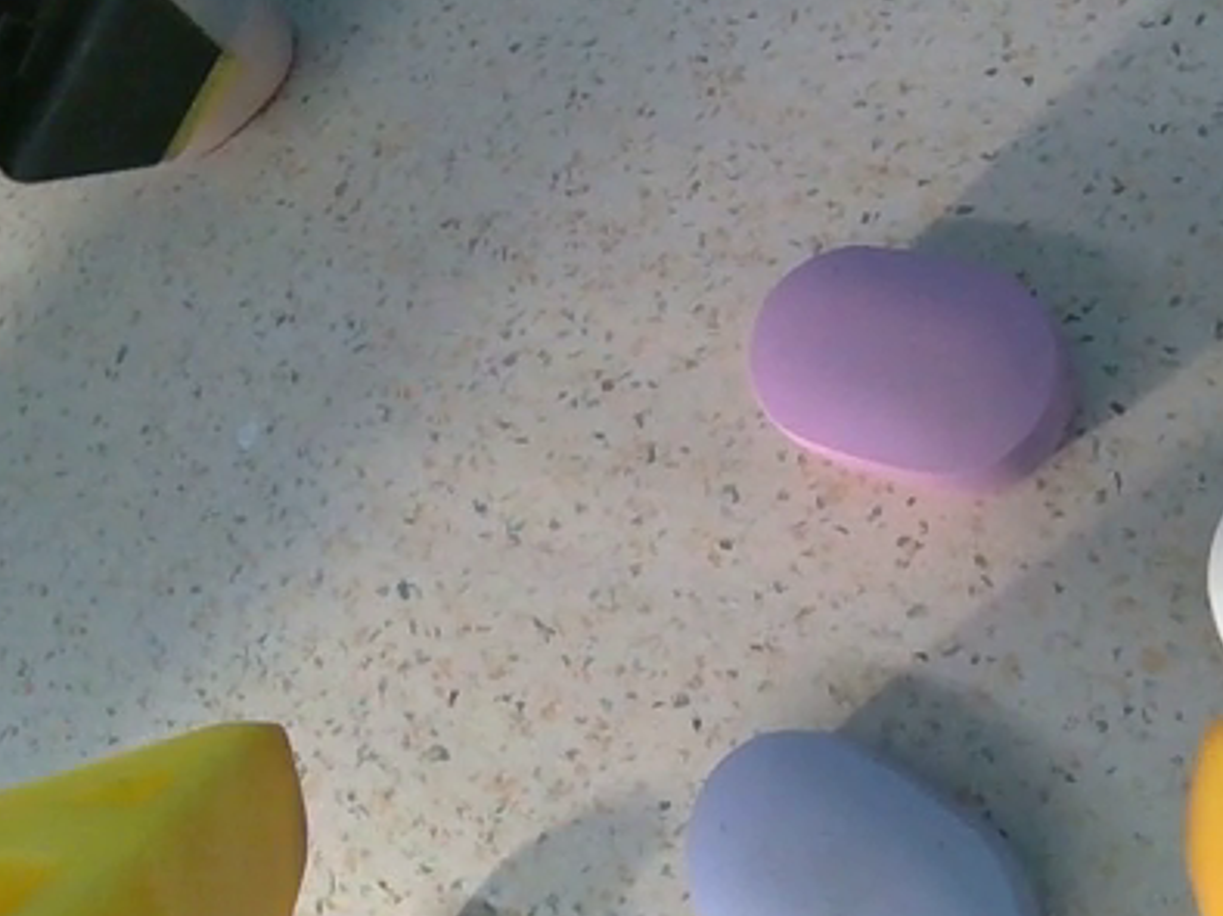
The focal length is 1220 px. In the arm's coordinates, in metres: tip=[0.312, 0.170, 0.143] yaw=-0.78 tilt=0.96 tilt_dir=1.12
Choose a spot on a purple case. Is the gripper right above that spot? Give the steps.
Purple case: at (876, 911)
Going straight down, the gripper lands at: (1072, 836)
Gap right in the image: about -0.026 m
Gap up in the image: about -0.010 m
Image right, in the arm's axes = (cos(yaw), sin(yaw)) = (cos(-0.78), sin(-0.78)) = (0.711, -0.703)
Image up, in the arm's axes = (-sin(yaw), cos(yaw)) = (0.703, 0.711)
Move = gap right * image right + gap up * image up = -0.026 * (0.711, -0.703) + (-0.010) * (0.703, 0.711) = (-0.026, 0.011) m
Goal = tip + move = (0.312, 0.170) + (-0.026, 0.011) = (0.286, 0.181) m
Length of the move = sqrt((-0.026)^2 + 0.011^2) = 0.028 m
Lined up (within 0.02 m)? 0.028 >= 0.02, so no
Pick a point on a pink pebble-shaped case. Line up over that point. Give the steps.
Pink pebble-shaped case: at (917, 367)
Going straight down, the gripper lands at: (1072, 836)
Gap right in the image: about -0.012 m
Gap up in the image: about 0.076 m
Image right, in the arm's axes = (cos(yaw), sin(yaw)) = (cos(-0.78), sin(-0.78)) = (0.711, -0.703)
Image up, in the arm's axes = (-sin(yaw), cos(yaw)) = (0.703, 0.711)
Move = gap right * image right + gap up * image up = -0.012 * (0.711, -0.703) + 0.076 * (0.703, 0.711) = (0.045, 0.062) m
Goal = tip + move = (0.312, 0.170) + (0.045, 0.062) = (0.357, 0.232) m
Length of the move = sqrt(0.045^2 + 0.062^2) = 0.077 m
Lined up before the move (within 0.02 m)? 0.077 >= 0.02, so no
